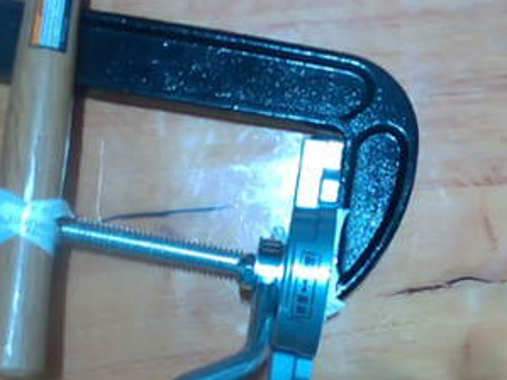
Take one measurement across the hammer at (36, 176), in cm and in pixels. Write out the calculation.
True size ≈ 3.1 cm
Opposite edges: (0, 171), (62, 180)
Size in the image = √((62 − 0)² + (180 − 171)²) = 63 px
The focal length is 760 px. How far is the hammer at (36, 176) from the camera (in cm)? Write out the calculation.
Distance from the camera = focal length × true size / size in the image = 760 × 3.1 / 63 = 37.4 cm
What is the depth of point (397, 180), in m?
0.42
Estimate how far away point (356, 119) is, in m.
0.42
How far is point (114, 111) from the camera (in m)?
0.44
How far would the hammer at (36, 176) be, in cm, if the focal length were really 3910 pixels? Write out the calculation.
Distance from the camera = focal length × true size / size in the image = 3910 × 3.1 / 63 = 192.4 cm
